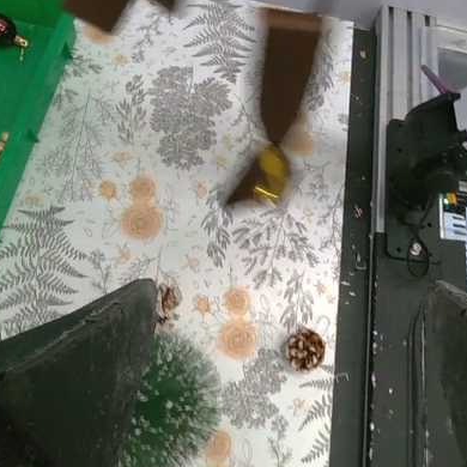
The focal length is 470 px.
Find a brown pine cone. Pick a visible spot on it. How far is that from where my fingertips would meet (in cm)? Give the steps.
Where the fingertips would meet: pixel (289, 292), depth ~ 14.9 cm
Brown pine cone: pixel (305, 346), depth ~ 47.8 cm
Forward = object depth - fingertip depth = 47.8 - 14.9 = 32.9 cm
Right of the fingertips ~ 1.3 cm
Down from the fingertips ~ 9.8 cm
Straight-line distance = sqrt(forward**2 + right**2 + down**2) = sqrt(32.9**2 + 1.3**2 + 9.8**2) = 34.4 cm
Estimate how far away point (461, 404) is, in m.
0.119
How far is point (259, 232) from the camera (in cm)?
55.3
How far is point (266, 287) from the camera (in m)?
0.530
